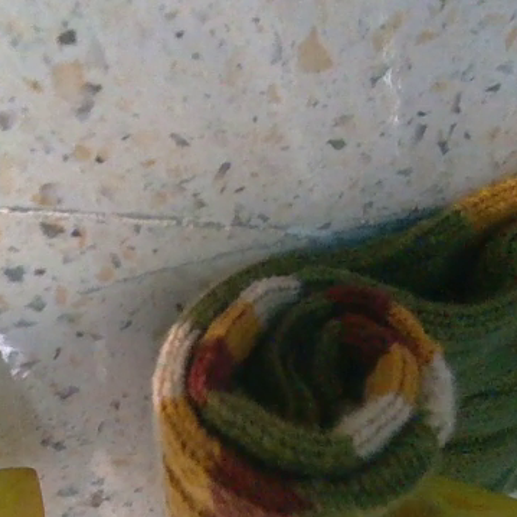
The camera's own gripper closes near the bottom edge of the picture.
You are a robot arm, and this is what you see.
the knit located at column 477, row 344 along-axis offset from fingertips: 1.2 centimetres.
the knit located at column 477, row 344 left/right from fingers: Right: 4.4 centimetres.
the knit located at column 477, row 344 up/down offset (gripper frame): Up: 2.3 centimetres.
